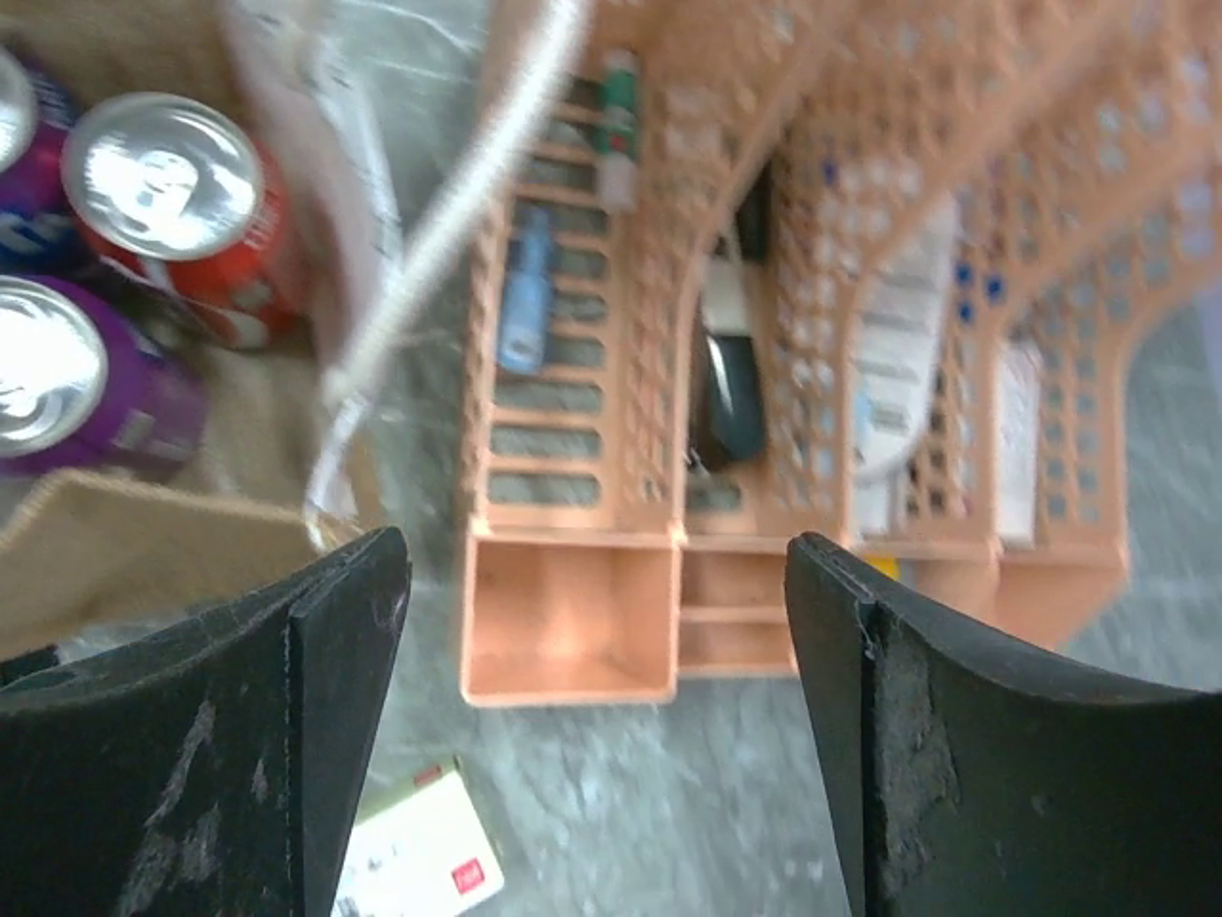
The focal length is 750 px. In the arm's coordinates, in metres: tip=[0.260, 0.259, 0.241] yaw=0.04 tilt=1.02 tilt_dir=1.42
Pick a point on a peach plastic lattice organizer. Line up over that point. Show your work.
Peach plastic lattice organizer: pixel (617, 581)
Going straight down, the gripper lands at: (511, 535)
Error right in the picture ≈ 0.063 m
Error up in the picture ≈ -0.023 m
Picture right, in the arm's axes = (cos(yaw), sin(yaw)) = (cos(0.04), sin(0.04)) = (0.999, 0.040)
Picture up, in the arm's axes = (-sin(yaw), cos(yaw)) = (-0.040, 0.999)
Move = error right × picture right + error up × picture up = 0.063 × (0.999, 0.040) + (-0.023) × (-0.040, 0.999) = (0.064, -0.020) m
Goal = tip + move = (0.260, 0.259) + (0.064, -0.020) = (0.324, 0.239) m
Length of the move = √(0.064² + (-0.020)²) = 0.067 m
Lined up to begin with (within 0.02 m)? 0.067 ≥ 0.02, so no
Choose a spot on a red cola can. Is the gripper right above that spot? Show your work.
Red cola can: pixel (180, 201)
Going straight down, the gripper lands at: (511, 535)
Error right in the picture ≈ -0.112 m
Error up in the picture ≈ 0.107 m
Picture right, in the arm's axes = (cos(yaw), sin(yaw)) = (cos(0.04), sin(0.04)) = (0.999, 0.040)
Picture up, in the arm's axes = (-sin(yaw), cos(yaw)) = (-0.040, 0.999)
Move = error right × picture right + error up × picture up = -0.112 × (0.999, 0.040) + 0.107 × (-0.040, 0.999) = (-0.116, 0.102) m
Goal = tip + move = (0.260, 0.259) + (-0.116, 0.102) = (0.144, 0.361) m
Length of the move = √((-0.116)² + 0.102²) = 0.154 m
Lined up (within 0.02 m)? 0.154 ≥ 0.02, so no
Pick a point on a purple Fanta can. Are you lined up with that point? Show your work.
Purple Fanta can: pixel (41, 239)
Going straight down, the gripper lands at: (511, 535)
Error right in the picture ≈ -0.162 m
Error up in the picture ≈ 0.101 m
Picture right, in the arm's axes = (cos(yaw), sin(yaw)) = (cos(0.04), sin(0.04)) = (0.999, 0.040)
Picture up, in the arm's axes = (-sin(yaw), cos(yaw)) = (-0.040, 0.999)
Move = error right × picture right + error up × picture up = -0.162 × (0.999, 0.040) + 0.101 × (-0.040, 0.999) = (-0.166, 0.094) m
Goal = tip + move = (0.260, 0.259) + (-0.166, 0.094) = (0.094, 0.353) m
Length of the move = √((-0.166)² + 0.094²) = 0.191 m
Lined up (within 0.02 m)? 0.191 ≥ 0.02, so no
